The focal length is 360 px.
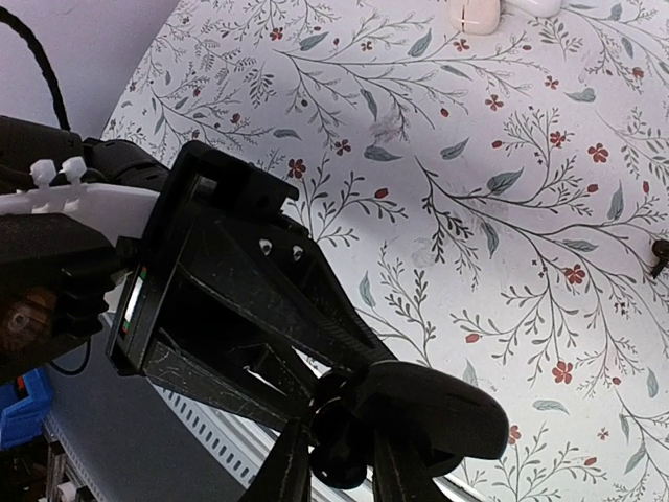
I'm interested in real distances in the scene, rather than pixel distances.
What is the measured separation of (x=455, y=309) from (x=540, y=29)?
25.2cm

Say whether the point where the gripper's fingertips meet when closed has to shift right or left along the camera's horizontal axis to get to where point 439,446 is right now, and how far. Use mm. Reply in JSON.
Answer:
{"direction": "right", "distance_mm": 27}

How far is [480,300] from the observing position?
0.247 meters

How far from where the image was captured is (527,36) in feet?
0.781

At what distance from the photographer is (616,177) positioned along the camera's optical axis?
0.210 metres

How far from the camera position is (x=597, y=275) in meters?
0.213

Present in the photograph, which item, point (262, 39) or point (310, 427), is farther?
point (262, 39)

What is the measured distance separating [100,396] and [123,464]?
0.354ft

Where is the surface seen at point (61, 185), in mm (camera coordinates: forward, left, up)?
(80, 78, 18)

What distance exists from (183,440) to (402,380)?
380mm

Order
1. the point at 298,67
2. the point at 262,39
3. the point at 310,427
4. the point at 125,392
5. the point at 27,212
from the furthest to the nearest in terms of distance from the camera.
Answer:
the point at 125,392 > the point at 262,39 > the point at 298,67 > the point at 310,427 > the point at 27,212

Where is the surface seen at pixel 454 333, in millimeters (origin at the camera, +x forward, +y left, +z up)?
(253, -89, -63)

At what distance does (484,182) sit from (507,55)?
0.116 meters

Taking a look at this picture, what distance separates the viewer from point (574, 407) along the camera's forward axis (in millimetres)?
211

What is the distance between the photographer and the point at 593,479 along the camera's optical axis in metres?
0.195

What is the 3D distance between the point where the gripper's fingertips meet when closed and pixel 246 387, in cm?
3.3

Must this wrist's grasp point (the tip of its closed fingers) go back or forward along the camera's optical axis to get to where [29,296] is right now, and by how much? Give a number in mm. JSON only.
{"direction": "back", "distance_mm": 35}

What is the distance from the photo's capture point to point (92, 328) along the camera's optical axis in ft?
0.273

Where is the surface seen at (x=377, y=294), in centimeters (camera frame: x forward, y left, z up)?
(27.6, -3.3, -3.6)

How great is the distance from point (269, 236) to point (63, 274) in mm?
70

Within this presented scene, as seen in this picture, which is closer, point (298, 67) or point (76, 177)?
point (76, 177)

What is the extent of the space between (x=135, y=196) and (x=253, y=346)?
7.5cm

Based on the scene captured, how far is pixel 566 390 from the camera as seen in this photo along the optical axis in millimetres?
215

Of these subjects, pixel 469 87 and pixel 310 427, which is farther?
pixel 469 87

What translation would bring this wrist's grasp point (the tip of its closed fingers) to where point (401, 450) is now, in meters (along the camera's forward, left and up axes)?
(-0.021, -0.014, 0.006)

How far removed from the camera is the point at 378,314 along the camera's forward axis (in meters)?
0.275

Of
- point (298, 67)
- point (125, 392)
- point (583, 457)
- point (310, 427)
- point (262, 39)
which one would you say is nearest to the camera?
point (310, 427)
